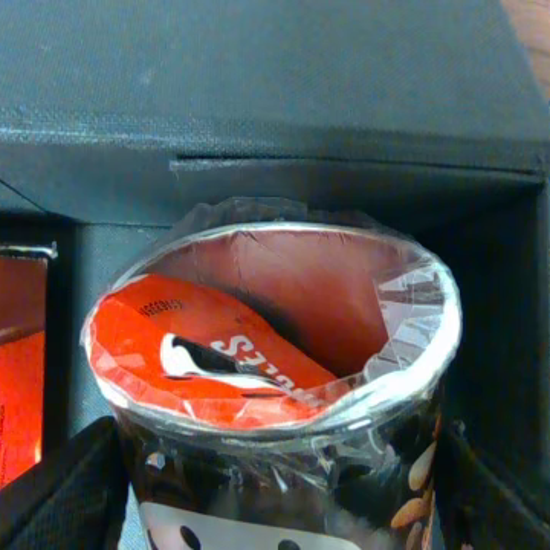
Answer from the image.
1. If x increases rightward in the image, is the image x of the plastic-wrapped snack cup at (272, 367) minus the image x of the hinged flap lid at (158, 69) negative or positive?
positive
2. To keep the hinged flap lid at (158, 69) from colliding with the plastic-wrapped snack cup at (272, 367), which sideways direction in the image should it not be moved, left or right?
right
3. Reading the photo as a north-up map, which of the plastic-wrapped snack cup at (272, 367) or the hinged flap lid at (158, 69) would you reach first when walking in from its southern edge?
the plastic-wrapped snack cup
